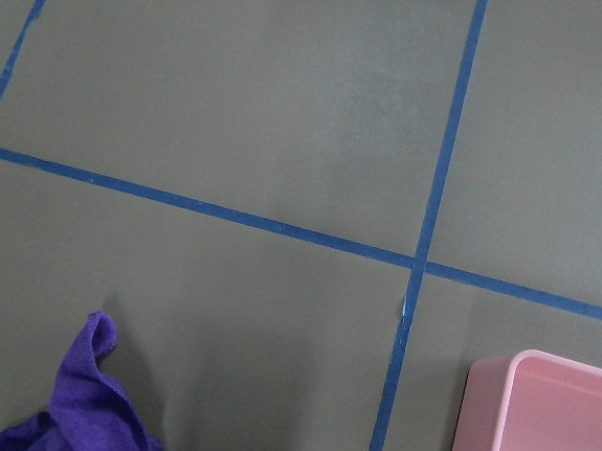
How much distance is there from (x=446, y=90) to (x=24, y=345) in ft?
1.343

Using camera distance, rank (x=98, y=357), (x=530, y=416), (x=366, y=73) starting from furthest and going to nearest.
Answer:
(x=366, y=73), (x=98, y=357), (x=530, y=416)

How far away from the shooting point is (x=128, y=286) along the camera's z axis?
39.5 cm

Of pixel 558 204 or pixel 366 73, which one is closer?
pixel 558 204

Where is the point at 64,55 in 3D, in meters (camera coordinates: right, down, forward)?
(-0.212, -0.152, 0.441)

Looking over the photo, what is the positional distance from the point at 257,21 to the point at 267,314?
26.3 centimetres

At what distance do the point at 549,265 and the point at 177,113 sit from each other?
337 mm

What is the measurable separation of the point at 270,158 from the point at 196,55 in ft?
0.389

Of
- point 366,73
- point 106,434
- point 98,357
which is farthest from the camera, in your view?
point 366,73

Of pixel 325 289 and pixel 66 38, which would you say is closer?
pixel 325 289

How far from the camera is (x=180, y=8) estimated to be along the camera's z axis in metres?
0.448

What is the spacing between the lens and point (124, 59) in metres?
0.438

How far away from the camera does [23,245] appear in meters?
0.404

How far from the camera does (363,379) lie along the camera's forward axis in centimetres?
37.3

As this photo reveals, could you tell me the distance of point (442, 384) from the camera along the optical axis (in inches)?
14.60

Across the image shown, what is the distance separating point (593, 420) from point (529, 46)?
31.7 centimetres

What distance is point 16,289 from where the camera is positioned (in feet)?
1.303

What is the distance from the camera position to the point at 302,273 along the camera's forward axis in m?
0.392

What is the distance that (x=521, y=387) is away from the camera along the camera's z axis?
364mm

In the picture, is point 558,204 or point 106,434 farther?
point 558,204

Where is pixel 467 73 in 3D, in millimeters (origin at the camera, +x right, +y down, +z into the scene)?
(147, -134, 426)

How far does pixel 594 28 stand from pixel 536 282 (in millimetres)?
241

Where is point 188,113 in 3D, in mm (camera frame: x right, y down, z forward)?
(-97, -97, 425)
